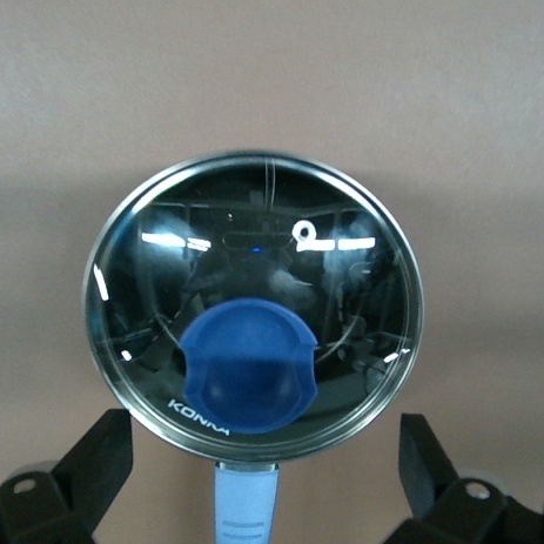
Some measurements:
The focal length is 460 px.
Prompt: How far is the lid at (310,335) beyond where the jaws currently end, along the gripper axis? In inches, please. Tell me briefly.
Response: About 0.8 inches along the axis.

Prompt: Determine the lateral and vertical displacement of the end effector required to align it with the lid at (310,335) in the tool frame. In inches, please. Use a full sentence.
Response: It's 0.7 inches to the right and 1.3 inches up in the gripper's frame.

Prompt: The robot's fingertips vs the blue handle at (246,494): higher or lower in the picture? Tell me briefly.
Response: In the picture, the robot's fingertips appear higher than the blue handle at (246,494).

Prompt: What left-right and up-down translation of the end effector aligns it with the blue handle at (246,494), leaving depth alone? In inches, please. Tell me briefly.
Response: That's 0.7 inches to the left and 3.1 inches down.

